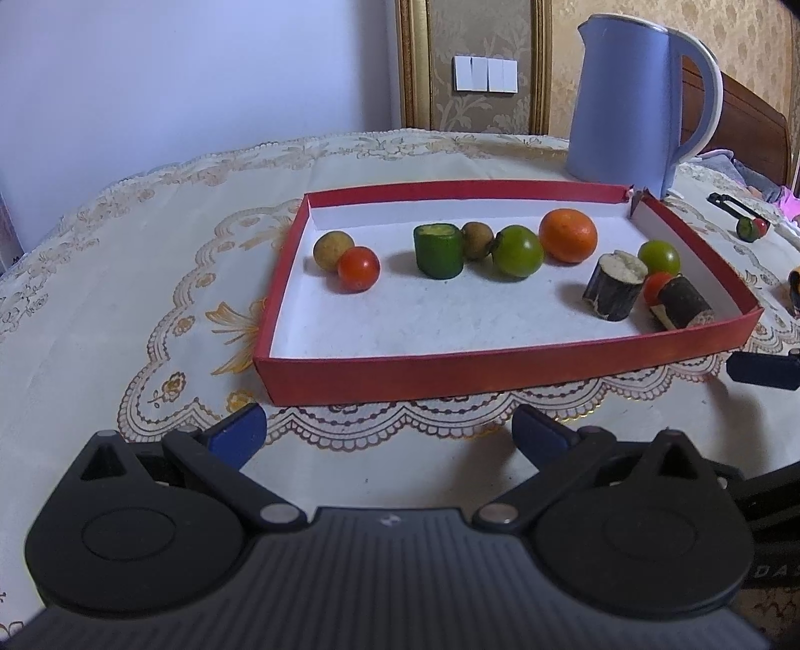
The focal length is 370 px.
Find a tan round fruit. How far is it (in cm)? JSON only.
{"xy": [334, 242], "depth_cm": 23.7}
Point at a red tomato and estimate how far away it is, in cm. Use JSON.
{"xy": [359, 267], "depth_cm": 22.3}
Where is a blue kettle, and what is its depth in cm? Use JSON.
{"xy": [629, 104], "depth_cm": 30.6}
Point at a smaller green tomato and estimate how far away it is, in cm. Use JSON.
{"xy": [659, 256], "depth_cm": 21.0}
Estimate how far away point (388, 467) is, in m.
0.144
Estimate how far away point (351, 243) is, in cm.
24.1
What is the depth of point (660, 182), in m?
0.347
